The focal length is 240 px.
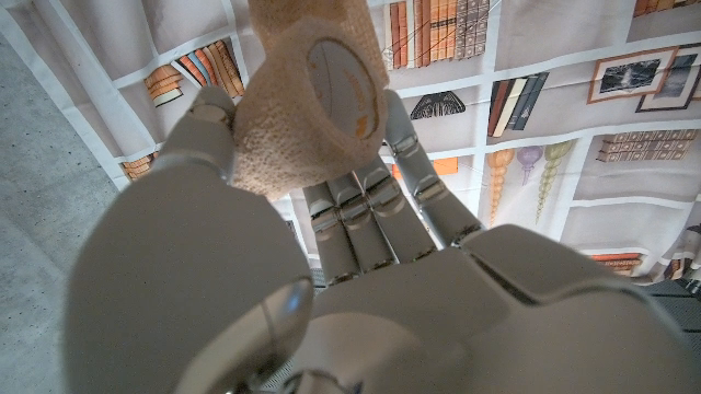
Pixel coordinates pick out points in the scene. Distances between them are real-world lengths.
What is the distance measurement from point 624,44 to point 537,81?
0.441ft

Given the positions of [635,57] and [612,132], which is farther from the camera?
[612,132]

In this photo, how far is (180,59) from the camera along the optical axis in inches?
21.56

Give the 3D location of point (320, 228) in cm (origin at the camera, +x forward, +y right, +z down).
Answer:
(12.4, -1.3, 1.2)

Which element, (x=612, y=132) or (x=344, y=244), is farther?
(x=612, y=132)

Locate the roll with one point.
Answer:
[312, 99]

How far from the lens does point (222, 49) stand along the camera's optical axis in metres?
0.53

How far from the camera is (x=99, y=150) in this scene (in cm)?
70.3

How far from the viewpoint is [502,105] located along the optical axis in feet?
1.65

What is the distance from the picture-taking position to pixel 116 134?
66.4cm

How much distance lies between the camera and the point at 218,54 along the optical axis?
532mm

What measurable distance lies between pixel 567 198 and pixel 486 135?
10.26 inches

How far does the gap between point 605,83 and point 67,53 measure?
1144mm

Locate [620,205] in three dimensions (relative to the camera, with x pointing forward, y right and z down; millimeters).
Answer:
(573, 646, 5)

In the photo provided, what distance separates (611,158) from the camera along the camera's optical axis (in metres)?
0.52

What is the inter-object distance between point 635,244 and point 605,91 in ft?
1.34

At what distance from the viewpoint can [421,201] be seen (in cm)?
12.2

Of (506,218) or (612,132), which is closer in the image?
(612,132)
